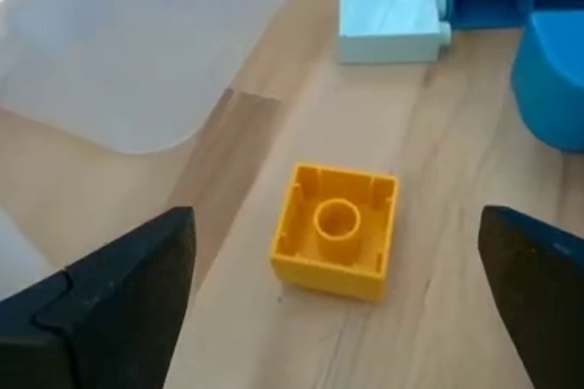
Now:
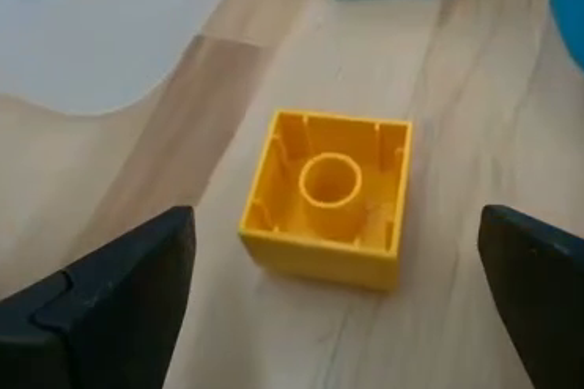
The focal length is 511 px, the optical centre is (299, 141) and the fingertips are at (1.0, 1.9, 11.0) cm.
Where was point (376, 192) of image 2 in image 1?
[370, 230]
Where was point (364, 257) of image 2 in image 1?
[360, 277]
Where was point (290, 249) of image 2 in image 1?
[307, 270]
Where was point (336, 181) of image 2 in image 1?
[341, 220]
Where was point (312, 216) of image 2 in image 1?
[323, 246]
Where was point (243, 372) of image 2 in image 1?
[268, 362]
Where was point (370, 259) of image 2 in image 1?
[365, 279]
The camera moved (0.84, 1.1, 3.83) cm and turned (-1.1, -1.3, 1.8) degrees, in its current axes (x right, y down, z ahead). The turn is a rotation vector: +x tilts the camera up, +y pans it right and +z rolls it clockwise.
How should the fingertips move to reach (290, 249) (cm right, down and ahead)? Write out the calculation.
Same point in image 1: (307, 270)
Lens distortion: small
Corrected for the turn = (307, 270) rotated by (1.1, 1.3, -1.8) degrees = (322, 259)
Shift in x = 322 - 290 = 32 px
Pixels from centre = 322 - 299 = 23 px
Depth = (focal length * move right - pixels from centre * move ahead) / shift = (511 * 0.84 - 23 * 3.83) / 32 = (429.24 - 88.09) / 32 = 341.15 / 32 = 10.7 cm
Right of the camera = (x - centre x) * depth / focal length = (290 - 299) * 10.7 / 511 = -0.2 cm
Down from the camera = (y - centre y) * depth / focal length = (249 - 141) * 10.7 / 511 = 2.3 cm
Offset = (right, down, depth) - fingertips = (-0.2, 2.3, 10.7) - (1.0, 1.9, 11.0) = (-1.2, 0.4, -0.3) cm
Between the fingers? yes
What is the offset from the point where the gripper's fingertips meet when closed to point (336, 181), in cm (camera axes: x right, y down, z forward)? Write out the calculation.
Same point in image 1: (341, 220)
Lens distortion: small
Corrected for the turn = (341, 220) rotated by (1.1, 1.3, -1.8) degrees = (355, 209)
Shift in y = 209 - 181 = 28 px
Pixels from centre = 209 - 141 = 68 px
Depth = (focal length * move down - pixels from centre * move ahead) / shift = (511 * 1.1 - 68 * 3.83) / 28 = (562.1 - 260.44) / 28 = 301.66 / 28 = 10.8 cm
Right of the camera = (x - centre x) * depth / focal length = (336 - 299) * 10.8 / 511 = 0.8 cm
Down from the camera = (y - centre y) * depth / focal length = (181 - 141) * 10.8 / 511 = 0.8 cm
Offset = (right, down, depth) - fingertips = (0.8, 0.8, 10.8) - (1.0, 1.9, 11.0) = (-0.2, -1.1, -0.2) cm
Between the fingers? maybe
